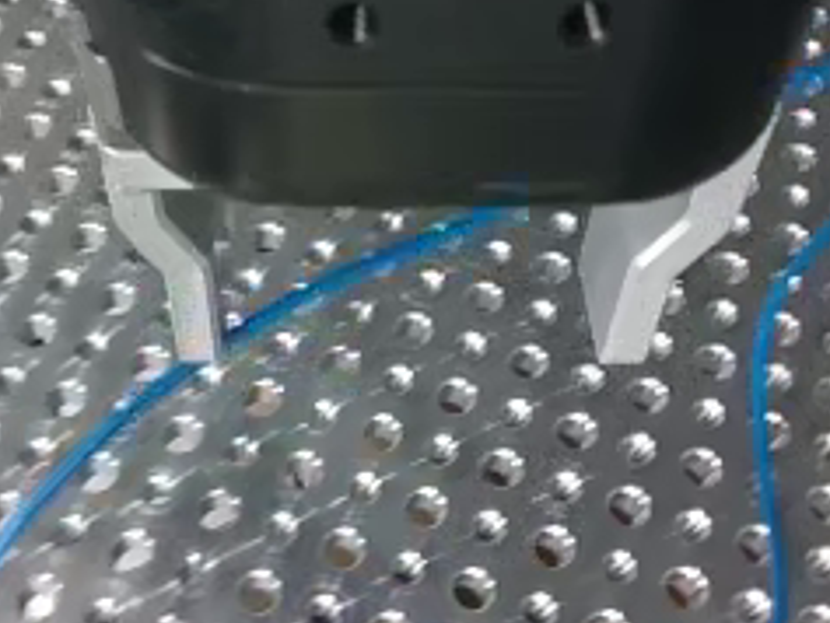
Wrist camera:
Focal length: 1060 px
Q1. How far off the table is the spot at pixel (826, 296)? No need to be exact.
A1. 0 cm

